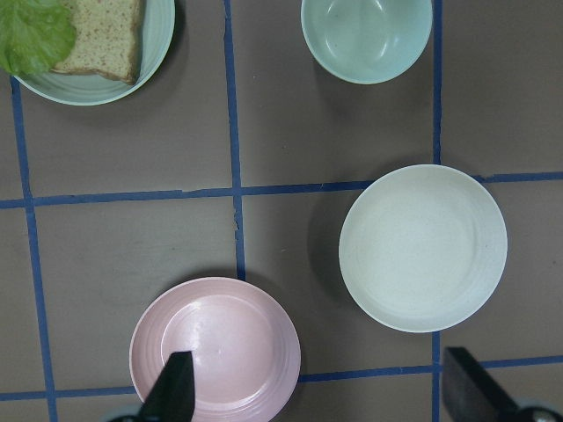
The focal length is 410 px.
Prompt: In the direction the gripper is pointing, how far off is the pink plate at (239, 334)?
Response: Looks like 0.338 m.

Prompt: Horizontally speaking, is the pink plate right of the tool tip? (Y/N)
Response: N.

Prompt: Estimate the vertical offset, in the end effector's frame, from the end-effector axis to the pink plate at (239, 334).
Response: It's 0.132 m down.

